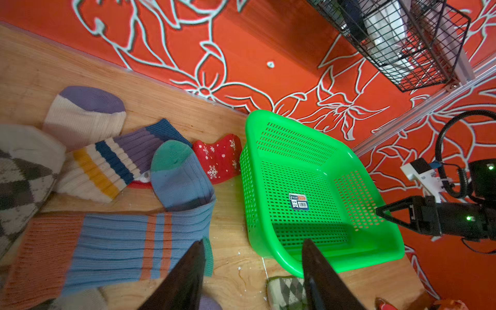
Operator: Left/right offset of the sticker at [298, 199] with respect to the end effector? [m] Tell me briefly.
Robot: Looks like 0.110 metres to the right.
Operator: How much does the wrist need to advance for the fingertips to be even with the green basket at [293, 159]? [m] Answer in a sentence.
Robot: It's 0.337 metres.
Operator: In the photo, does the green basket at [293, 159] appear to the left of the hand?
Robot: no
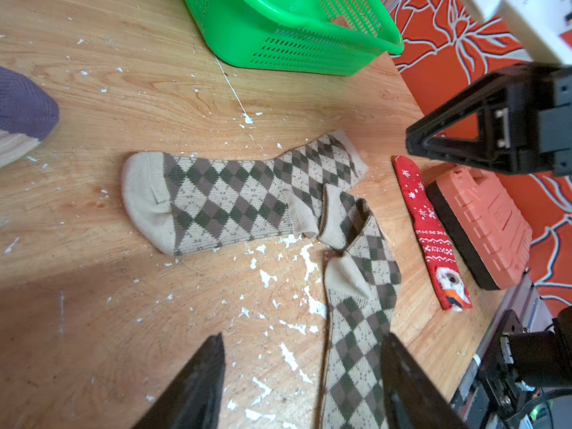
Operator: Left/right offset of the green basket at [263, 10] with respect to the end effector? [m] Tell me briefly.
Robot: Looks like 0.030 metres to the left.
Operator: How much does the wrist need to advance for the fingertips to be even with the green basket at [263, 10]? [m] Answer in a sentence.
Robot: It's 0.211 metres.
